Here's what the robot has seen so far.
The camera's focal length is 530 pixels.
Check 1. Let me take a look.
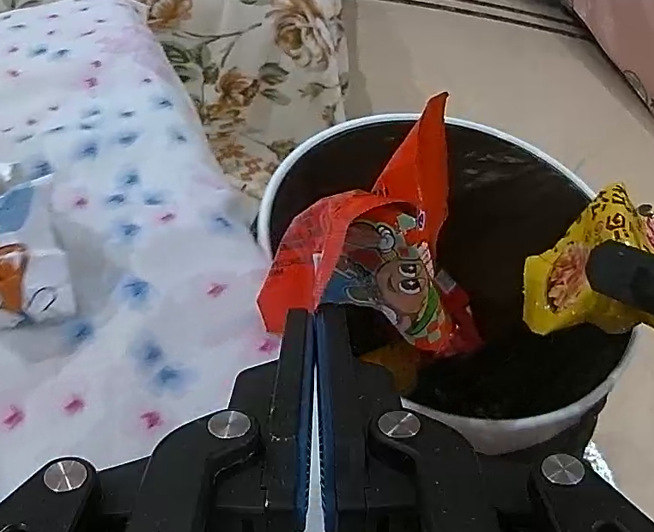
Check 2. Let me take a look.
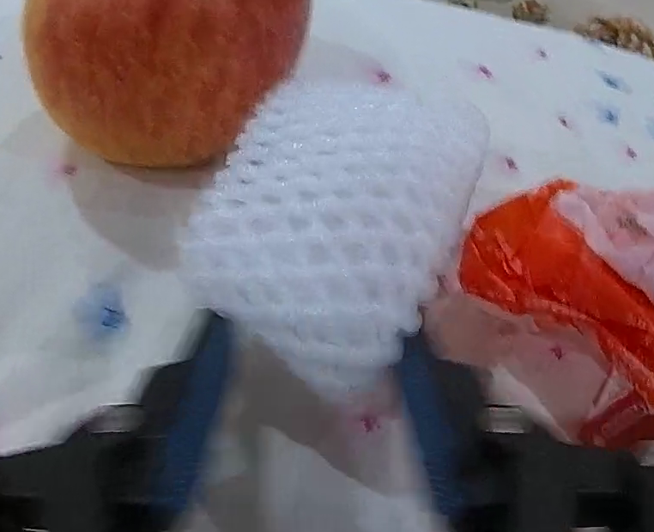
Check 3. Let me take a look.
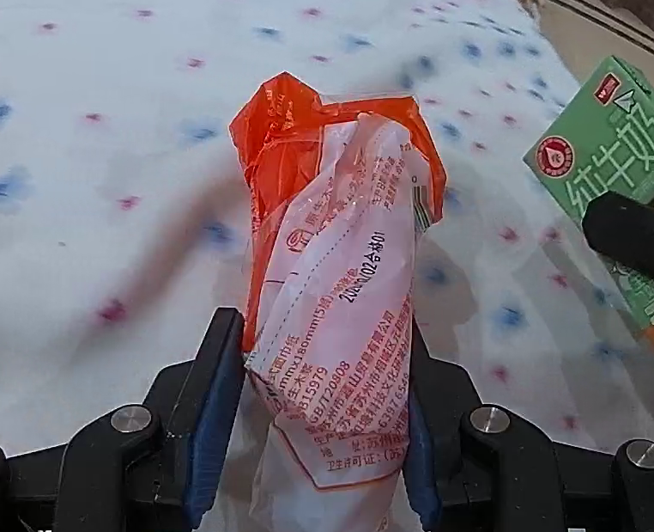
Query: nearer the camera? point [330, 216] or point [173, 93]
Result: Point [330, 216]
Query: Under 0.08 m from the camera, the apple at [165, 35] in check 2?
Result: No
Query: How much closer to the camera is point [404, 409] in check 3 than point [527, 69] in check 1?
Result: 1.364 m
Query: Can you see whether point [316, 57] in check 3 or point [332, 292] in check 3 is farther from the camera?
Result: Point [316, 57] in check 3
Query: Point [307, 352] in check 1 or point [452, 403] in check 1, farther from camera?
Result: Point [452, 403] in check 1
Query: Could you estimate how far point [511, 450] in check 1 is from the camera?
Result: Roughly 0.199 m
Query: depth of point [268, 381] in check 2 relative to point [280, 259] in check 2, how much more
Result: Roughly 0.030 m
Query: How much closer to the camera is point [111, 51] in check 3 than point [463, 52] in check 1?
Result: 1.252 m
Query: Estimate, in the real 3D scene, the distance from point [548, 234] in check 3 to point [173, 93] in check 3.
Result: Roughly 0.154 m
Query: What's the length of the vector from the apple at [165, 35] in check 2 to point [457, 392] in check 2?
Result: Roughly 0.099 m
